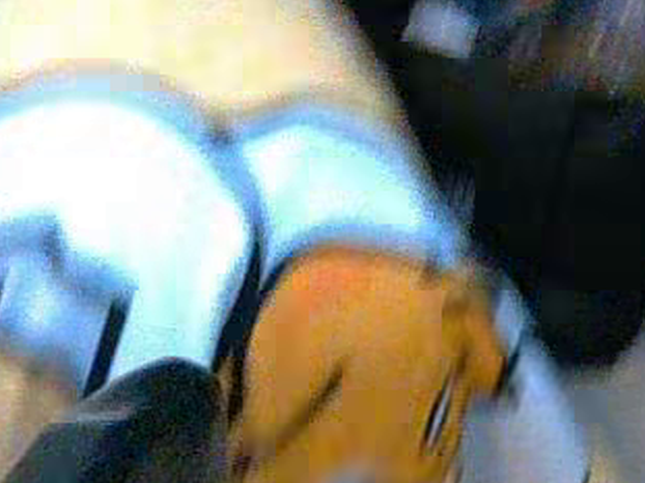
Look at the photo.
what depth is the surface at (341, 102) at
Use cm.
about 33.3 cm

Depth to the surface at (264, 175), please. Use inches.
about 11.6 in

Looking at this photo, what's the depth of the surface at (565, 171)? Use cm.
about 84.8 cm

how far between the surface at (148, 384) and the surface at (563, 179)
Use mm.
about 812 mm

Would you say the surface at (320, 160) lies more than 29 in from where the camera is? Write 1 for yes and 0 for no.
0

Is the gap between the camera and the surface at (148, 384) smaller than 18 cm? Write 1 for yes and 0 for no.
1

